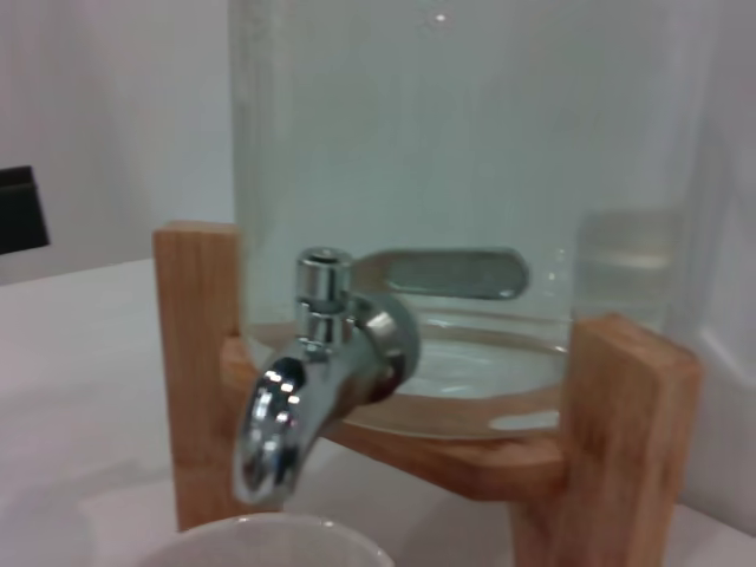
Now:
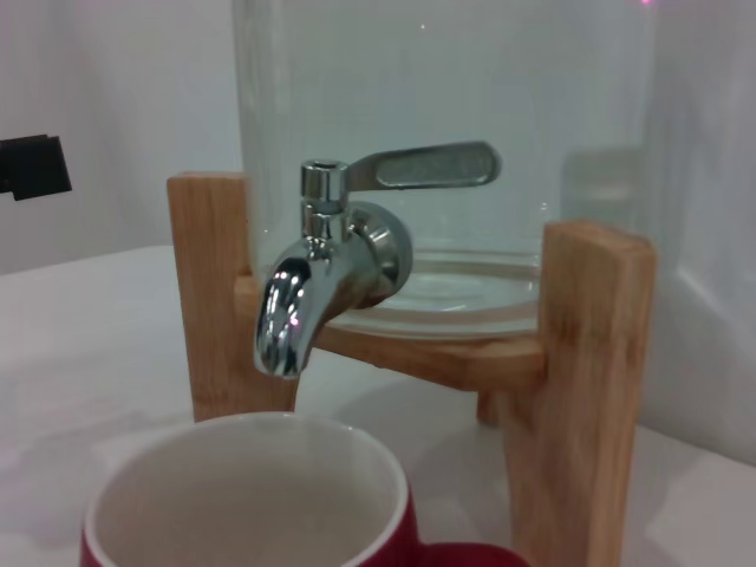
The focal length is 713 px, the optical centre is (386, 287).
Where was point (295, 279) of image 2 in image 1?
[289, 385]
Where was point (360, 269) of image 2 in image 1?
[362, 369]
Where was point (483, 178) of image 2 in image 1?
[510, 293]
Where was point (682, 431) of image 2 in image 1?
[696, 499]
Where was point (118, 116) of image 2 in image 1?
[112, 120]
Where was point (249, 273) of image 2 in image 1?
[238, 335]
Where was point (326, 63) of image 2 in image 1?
[330, 133]
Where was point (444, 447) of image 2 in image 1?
[444, 511]
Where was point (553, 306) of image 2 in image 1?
[578, 411]
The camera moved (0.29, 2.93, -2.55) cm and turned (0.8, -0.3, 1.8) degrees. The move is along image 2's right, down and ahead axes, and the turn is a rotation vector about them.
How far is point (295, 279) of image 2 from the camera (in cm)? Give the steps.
In image 1: (289, 385)
Lens distortion: small
Corrected for the turn = (289, 385) rotated by (-0.8, 0.3, -1.8) degrees = (296, 398)
Disparity in y = 398 - 279 = 119 px
Pixels from centre = 398 - 287 = 111 px
Depth = (focal length × move down - pixels from centre × move ahead) / disparity = (713 × 2.93 - 111 × (-2.55)) / 119 = (2089.09 - (-283.05)) / 119 = 2372.14 / 119 = 19.9 cm
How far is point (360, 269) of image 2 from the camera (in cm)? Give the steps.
In image 1: (362, 369)
Lens distortion: small
Corrected for the turn = (362, 369) rotated by (-0.8, 0.3, -1.8) degrees = (368, 380)
Disparity in y = 380 - 269 = 111 px
Pixels from centre = 380 - 287 = 93 px
Depth = (focal length × move down - pixels from centre × move ahead) / disparity = (713 × 2.93 - 93 × (-2.55)) / 111 = (2089.09 - (-237.15)) / 111 = 2326.24 / 111 = 21.0 cm
